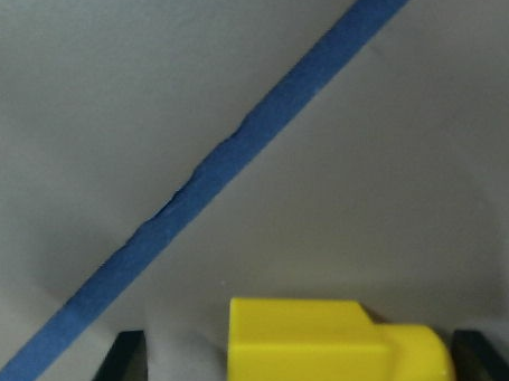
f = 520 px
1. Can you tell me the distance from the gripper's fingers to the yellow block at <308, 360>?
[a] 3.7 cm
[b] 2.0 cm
a
